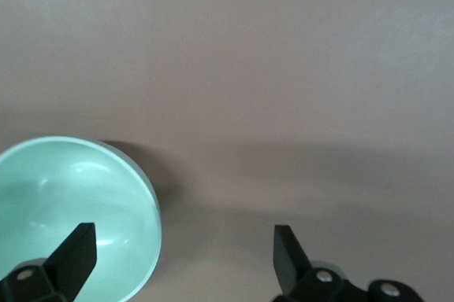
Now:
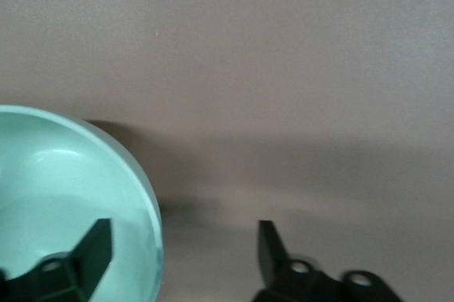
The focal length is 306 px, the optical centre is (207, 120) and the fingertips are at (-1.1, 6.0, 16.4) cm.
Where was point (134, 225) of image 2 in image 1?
[141, 216]
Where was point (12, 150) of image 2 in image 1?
[53, 164]
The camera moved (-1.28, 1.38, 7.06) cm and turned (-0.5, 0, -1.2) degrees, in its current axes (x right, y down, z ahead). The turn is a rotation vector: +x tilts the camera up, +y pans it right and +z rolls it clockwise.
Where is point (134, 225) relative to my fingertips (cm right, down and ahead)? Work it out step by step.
In image 1: (141, 216)
Lens distortion: small
Corrected for the turn = (141, 216) rotated by (0.5, 0, 1.2) degrees = (139, 212)
Parallax in y = 212 − 225 = -13 px
Pixels from centre = 212 − 120 = 92 px
Depth = (focal length × move down − pixels from centre × move ahead) ÷ parallax = (306 × 1.38 − 92 × 7.06) ÷ (-13) = (422.28 − 649.52) ÷ (-13) = -227.24 ÷ (-13) = 17.5 cm
Right of the camera = (x − centre x) × depth ÷ focal length = (134 − 207) × 17.5 ÷ 306 = -4.2 cm
Down from the camera = (y − centre y) × depth ÷ focal length = (225 − 120) × 17.5 ÷ 306 = 6.0 cm
From the fingertips = (right, down, depth) − fingertips = (-4.2, 6.0, 17.5) − (-1.1, 6.0, 16.4) = (-3.1, 0.0, 1.1) cm
Between the fingers? maybe
